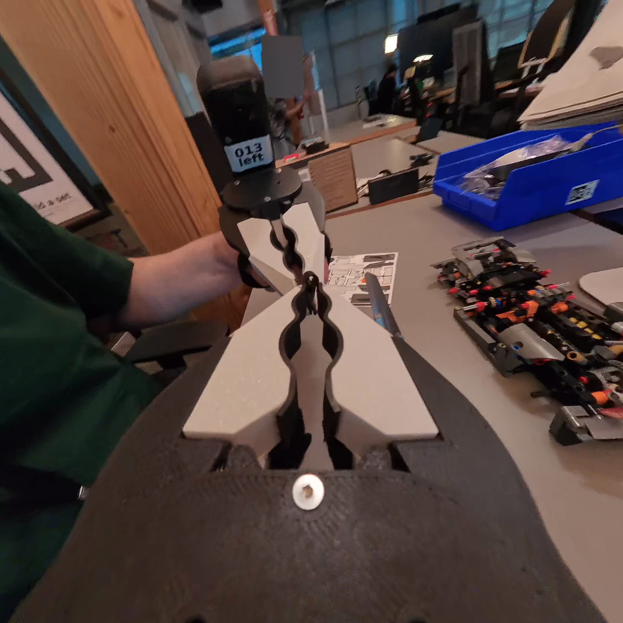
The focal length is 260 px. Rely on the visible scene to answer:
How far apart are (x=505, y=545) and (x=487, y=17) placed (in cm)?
759.9

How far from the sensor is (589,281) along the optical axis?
31.8 cm

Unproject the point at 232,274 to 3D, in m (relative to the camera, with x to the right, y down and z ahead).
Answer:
(-0.110, -0.052, 0.366)

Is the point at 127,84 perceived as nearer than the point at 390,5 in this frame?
Yes

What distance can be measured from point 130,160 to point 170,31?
490.1 centimetres

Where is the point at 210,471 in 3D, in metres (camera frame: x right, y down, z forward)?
(-0.022, 0.034, 0.056)

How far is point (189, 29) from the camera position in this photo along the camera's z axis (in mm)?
4120

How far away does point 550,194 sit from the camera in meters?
0.424

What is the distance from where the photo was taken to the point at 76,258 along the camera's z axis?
12.31 inches

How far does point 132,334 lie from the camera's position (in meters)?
0.702

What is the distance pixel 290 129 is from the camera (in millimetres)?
3931

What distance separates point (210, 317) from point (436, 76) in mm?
6686

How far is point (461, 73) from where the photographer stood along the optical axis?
1.287 metres

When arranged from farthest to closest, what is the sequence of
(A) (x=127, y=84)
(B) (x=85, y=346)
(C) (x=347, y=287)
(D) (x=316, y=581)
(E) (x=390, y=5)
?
1. (E) (x=390, y=5)
2. (A) (x=127, y=84)
3. (C) (x=347, y=287)
4. (B) (x=85, y=346)
5. (D) (x=316, y=581)

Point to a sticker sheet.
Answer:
(359, 278)

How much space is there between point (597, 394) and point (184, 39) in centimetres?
580.0

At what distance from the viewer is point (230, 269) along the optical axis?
1.178ft
